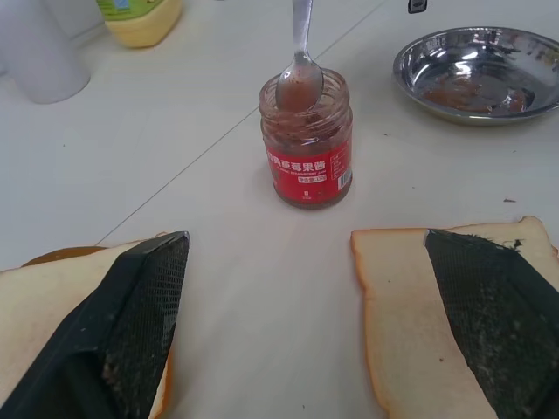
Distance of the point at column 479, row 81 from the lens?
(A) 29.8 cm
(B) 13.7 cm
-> A
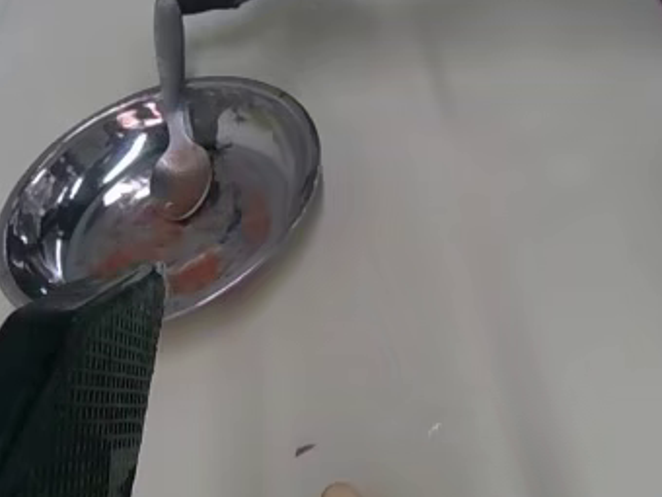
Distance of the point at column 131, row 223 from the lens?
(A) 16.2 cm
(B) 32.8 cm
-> B
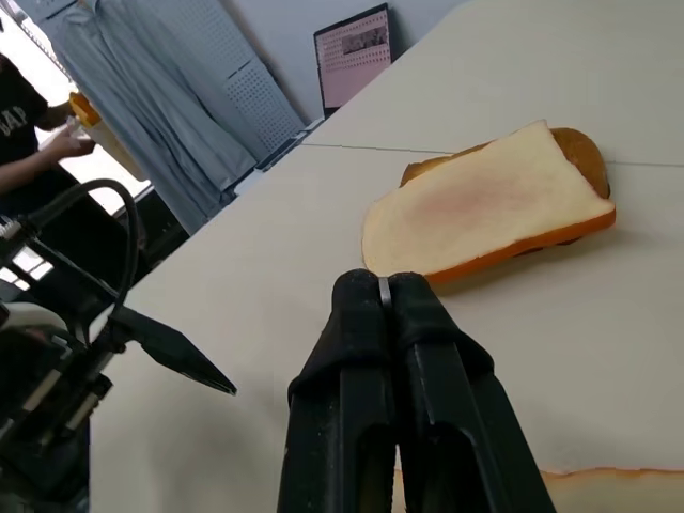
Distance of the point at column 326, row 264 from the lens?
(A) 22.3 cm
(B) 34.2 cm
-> B
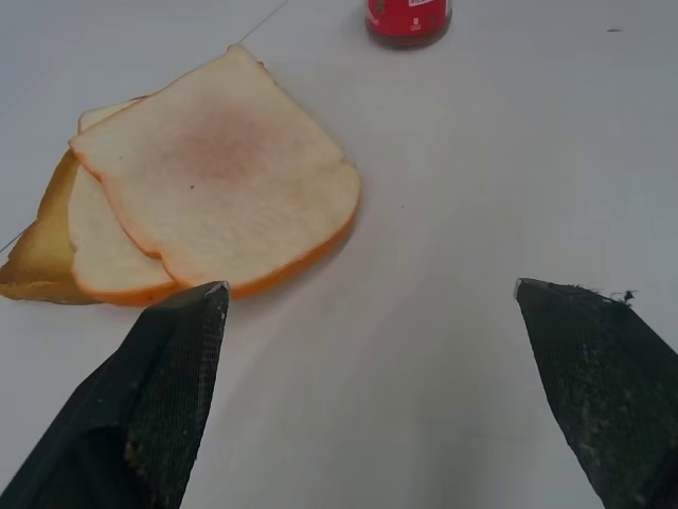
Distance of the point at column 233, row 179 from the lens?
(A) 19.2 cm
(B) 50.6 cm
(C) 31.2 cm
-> A
